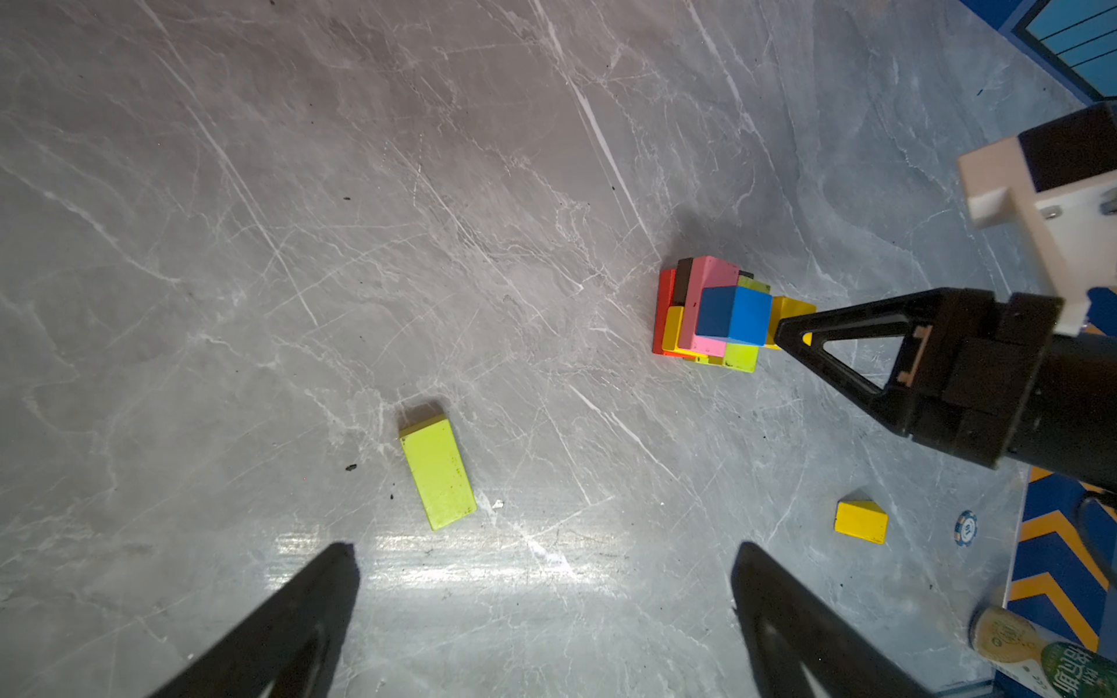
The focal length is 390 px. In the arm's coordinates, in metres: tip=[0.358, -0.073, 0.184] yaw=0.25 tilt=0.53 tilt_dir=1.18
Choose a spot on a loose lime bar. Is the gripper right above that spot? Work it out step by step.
Loose lime bar: at (438, 474)
Spot straight below the gripper: (452, 415)
Offset right in the image ≈ -0.011 m
Offset up in the image ≈ -0.031 m
Image right, in the arm's axes = (cos(yaw), sin(yaw)) = (cos(0.25), sin(0.25)) = (0.969, 0.247)
Image up, in the arm's axes = (-sin(yaw), cos(yaw)) = (-0.247, 0.969)
Move = offset right · image right + offset up · image up = -0.011 · (0.969, 0.247) + (-0.031) · (-0.247, 0.969) = (-0.003, -0.033) m
New position = tip + move = (0.358, -0.073) + (-0.003, -0.033) = (0.355, -0.106) m
Length of the move = √((-0.003)² + (-0.033)²) = 0.033 m
Lined up (within 0.02 m)? 0.033 ≥ 0.02, so no
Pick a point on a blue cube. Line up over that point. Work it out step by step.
Blue cube: at (732, 319)
Spot straight below the gripper: (452, 415)
Offset right in the image ≈ 0.154 m
Offset up in the image ≈ 0.058 m
Image right, in the arm's axes = (cos(yaw), sin(yaw)) = (cos(0.25), sin(0.25)) = (0.969, 0.247)
Image up, in the arm's axes = (-sin(yaw), cos(yaw)) = (-0.247, 0.969)
Move = offset right · image right + offset up · image up = 0.154 · (0.969, 0.247) + 0.058 · (-0.247, 0.969) = (0.135, 0.094) m
New position = tip + move = (0.358, -0.073) + (0.135, 0.094) = (0.493, 0.021) m
Length of the move = √(0.135² + 0.094²) = 0.165 m
Lined up to begin with (within 0.02 m)? 0.165 ≥ 0.02, so no
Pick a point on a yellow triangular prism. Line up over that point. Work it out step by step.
Yellow triangular prism: at (861, 521)
Spot straight below the gripper: (452, 415)
Offset right in the image ≈ 0.385 m
Offset up in the image ≈ -0.125 m
Image right, in the arm's axes = (cos(yaw), sin(yaw)) = (cos(0.25), sin(0.25)) = (0.969, 0.247)
Image up, in the arm's axes = (-sin(yaw), cos(yaw)) = (-0.247, 0.969)
Move = offset right · image right + offset up · image up = 0.385 · (0.969, 0.247) + (-0.125) · (-0.247, 0.969) = (0.404, -0.026) m
New position = tip + move = (0.358, -0.073) + (0.404, -0.026) = (0.762, -0.099) m
Length of the move = √(0.404² + (-0.026)²) = 0.405 m
Lined up to begin with (within 0.02 m)? 0.405 ≥ 0.02, so no
